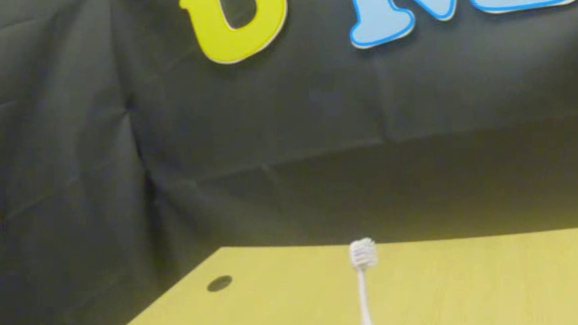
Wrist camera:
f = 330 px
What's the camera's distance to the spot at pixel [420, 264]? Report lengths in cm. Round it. 39 centimetres
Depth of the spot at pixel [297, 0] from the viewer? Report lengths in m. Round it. 0.52 metres
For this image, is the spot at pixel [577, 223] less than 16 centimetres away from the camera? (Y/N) N
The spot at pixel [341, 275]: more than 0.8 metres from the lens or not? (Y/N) N
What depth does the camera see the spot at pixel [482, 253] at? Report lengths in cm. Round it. 35 centimetres
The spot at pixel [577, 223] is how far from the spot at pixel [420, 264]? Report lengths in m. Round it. 0.24 metres
